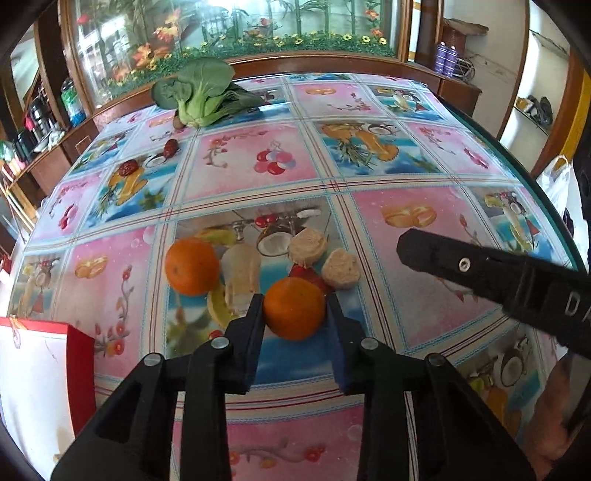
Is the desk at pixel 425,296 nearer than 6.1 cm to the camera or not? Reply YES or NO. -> NO.
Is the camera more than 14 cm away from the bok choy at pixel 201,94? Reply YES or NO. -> YES.
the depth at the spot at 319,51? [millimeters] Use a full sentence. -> From the viewpoint of this photo, the spot at 319,51 is 840 mm away.
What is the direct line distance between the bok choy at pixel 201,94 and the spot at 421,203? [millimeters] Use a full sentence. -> distance from the bok choy at pixel 201,94 to the spot at 421,203 is roughly 294 mm
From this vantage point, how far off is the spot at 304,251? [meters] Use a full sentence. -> The range from the camera to the spot at 304,251 is 0.137 m.
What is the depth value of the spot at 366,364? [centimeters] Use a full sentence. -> The spot at 366,364 has a depth from the camera of 7.1 cm.
